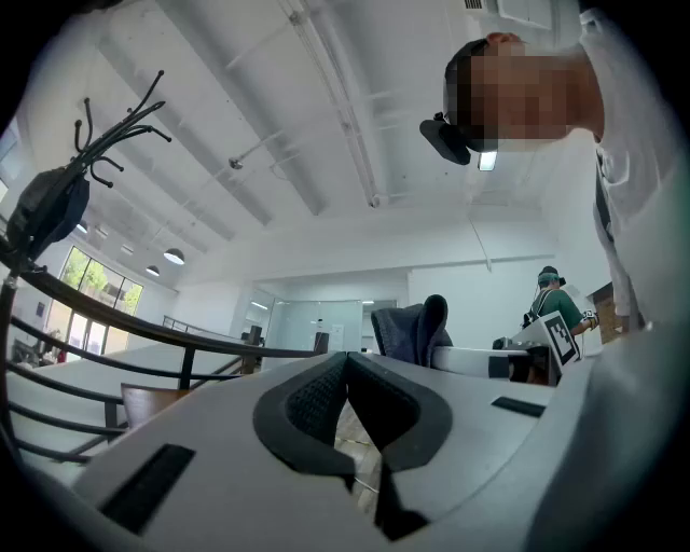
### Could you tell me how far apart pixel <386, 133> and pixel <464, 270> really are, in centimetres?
It's about 253.0 centimetres.

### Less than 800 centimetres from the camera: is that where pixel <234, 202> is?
Yes

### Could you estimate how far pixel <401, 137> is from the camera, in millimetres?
It's roughly 2061 millimetres from the lens.

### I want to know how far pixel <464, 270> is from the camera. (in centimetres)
It's 233.1 centimetres away.

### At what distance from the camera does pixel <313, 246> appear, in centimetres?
I'd estimate 344.5 centimetres.

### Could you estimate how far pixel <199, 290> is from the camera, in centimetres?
Roughly 450.7 centimetres.

